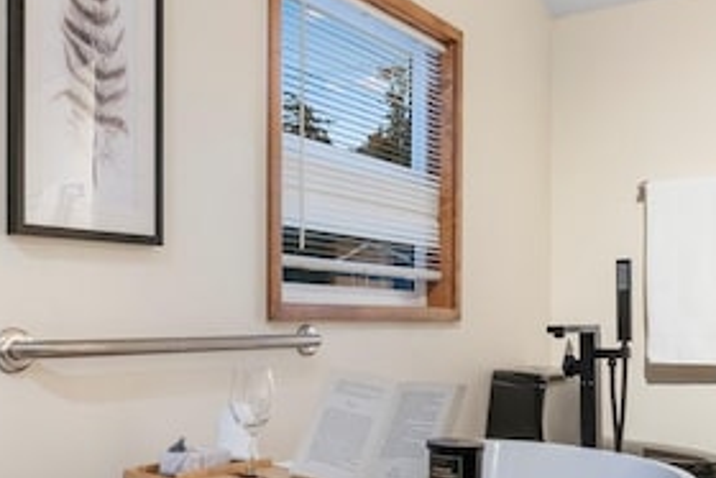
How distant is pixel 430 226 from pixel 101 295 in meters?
1.42

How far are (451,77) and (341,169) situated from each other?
27.1 inches

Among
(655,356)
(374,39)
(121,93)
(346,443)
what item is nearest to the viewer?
(346,443)

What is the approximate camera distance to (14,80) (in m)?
1.49

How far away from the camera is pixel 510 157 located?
3255 mm

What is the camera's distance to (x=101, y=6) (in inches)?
65.1

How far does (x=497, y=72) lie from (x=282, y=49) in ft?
3.99

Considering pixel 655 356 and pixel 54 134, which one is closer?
pixel 54 134

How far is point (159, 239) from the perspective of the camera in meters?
1.73

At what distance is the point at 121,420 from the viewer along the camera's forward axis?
1.65 meters

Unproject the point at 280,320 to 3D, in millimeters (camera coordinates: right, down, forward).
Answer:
(-202, 215, 2081)

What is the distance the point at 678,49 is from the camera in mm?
3338

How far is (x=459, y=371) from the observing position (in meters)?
2.84

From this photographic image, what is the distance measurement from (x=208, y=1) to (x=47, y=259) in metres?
0.75

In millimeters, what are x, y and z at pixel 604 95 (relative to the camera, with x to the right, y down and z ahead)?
(1010, -573, 3494)

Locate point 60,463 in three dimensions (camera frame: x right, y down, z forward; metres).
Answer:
(-0.58, 0.44, 1.52)

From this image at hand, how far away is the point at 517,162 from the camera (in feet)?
10.9

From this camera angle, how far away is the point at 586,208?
3.47 metres

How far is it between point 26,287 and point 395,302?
1397mm

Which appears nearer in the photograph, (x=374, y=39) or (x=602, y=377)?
(x=374, y=39)

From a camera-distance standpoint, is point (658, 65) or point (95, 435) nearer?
point (95, 435)

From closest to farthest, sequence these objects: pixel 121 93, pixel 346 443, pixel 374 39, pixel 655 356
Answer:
1. pixel 346 443
2. pixel 121 93
3. pixel 374 39
4. pixel 655 356

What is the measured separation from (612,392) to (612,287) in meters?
0.54
